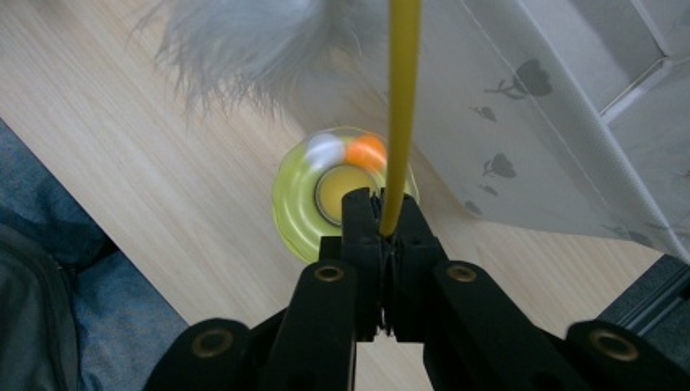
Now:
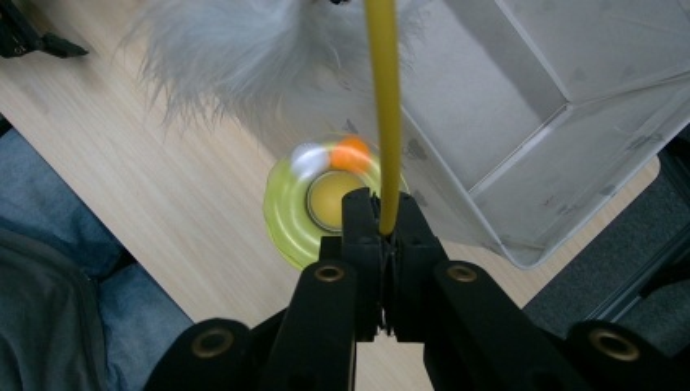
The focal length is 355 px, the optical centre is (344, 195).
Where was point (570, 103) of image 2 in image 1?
[668, 58]
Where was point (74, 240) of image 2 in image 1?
[42, 219]
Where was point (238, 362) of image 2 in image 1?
on the gripper
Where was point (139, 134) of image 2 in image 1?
[120, 84]
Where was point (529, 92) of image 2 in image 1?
[616, 42]
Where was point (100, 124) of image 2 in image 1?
[70, 71]
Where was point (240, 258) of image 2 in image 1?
[247, 245]
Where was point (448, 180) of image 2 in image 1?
[584, 125]
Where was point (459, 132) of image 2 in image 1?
hidden
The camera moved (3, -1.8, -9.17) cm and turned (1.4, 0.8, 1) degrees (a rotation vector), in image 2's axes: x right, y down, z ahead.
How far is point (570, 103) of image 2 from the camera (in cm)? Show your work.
Same point in image 1: (668, 58)
Lens distortion: small
With the camera's turn undone = (668, 58) rotated by (-1.4, -0.8, -1) degrees = (654, 64)
Disparity in x = 654 - 570 = 84 px
Pixels from centre = 654 - 344 = 310 px
Depth = (focal length * move right - pixels from centre * move ahead) / disparity = (355 * 3 - 310 * (-9.17)) / 84 = (1065 - (-2842.7)) / 84 = 3907.7 / 84 = 46.5 cm
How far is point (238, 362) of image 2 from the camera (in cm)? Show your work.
Same point in image 1: it moves with the camera, so can't triangulate
Depth: about 5.2 cm
